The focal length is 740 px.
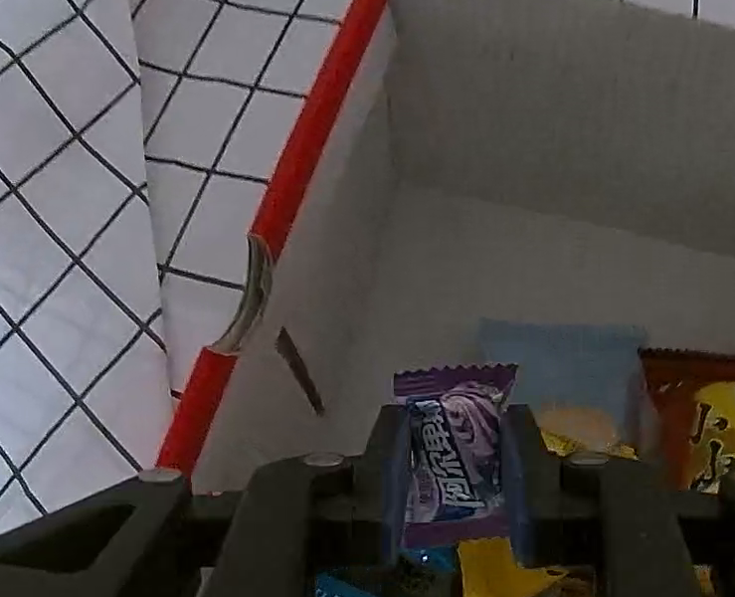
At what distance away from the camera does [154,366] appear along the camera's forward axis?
269 millimetres

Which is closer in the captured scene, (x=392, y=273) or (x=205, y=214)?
(x=392, y=273)

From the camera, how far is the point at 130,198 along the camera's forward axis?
0.981 ft

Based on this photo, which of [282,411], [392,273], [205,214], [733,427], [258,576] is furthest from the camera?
[205,214]

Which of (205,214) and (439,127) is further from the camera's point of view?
(205,214)

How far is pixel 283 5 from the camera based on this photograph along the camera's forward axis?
34.1 centimetres

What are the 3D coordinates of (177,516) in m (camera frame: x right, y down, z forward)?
(-0.025, 0.028, 0.090)

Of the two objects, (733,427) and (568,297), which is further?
(568,297)

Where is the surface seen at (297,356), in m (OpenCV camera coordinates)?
(-0.020, 0.016, 0.208)

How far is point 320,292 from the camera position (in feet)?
0.701

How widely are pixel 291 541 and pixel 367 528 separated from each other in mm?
17

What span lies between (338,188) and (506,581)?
115 millimetres

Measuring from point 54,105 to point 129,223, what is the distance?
0.068 meters

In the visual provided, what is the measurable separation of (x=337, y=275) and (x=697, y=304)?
13.4cm

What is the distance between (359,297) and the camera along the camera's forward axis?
0.872 ft

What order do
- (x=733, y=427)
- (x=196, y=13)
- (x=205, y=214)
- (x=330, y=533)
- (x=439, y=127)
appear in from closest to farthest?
(x=330, y=533) → (x=733, y=427) → (x=439, y=127) → (x=205, y=214) → (x=196, y=13)

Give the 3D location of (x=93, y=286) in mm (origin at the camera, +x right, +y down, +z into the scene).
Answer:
(-109, -4, 284)

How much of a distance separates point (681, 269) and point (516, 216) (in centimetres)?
6.6

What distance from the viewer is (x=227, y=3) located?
34.2 cm

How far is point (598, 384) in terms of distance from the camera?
0.788 feet

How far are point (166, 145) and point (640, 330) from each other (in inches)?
8.23

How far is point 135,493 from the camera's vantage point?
0.304 feet

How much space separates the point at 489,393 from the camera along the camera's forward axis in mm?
151
